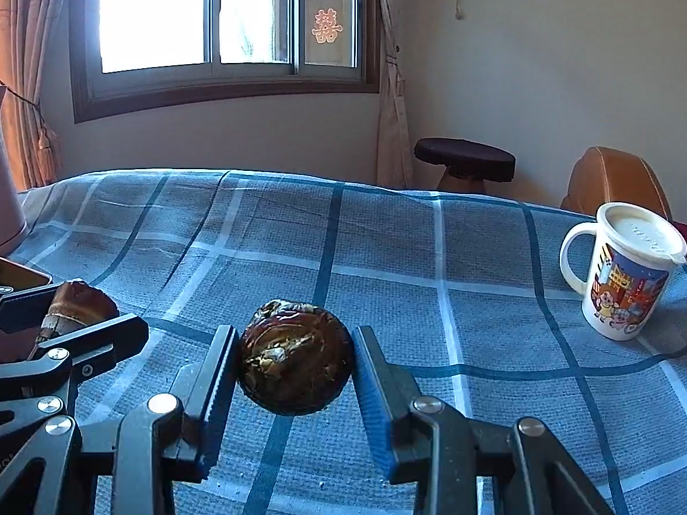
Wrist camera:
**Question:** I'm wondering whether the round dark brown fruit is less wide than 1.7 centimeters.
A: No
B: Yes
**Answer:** A

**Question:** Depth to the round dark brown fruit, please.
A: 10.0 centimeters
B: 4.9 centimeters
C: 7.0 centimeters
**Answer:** A

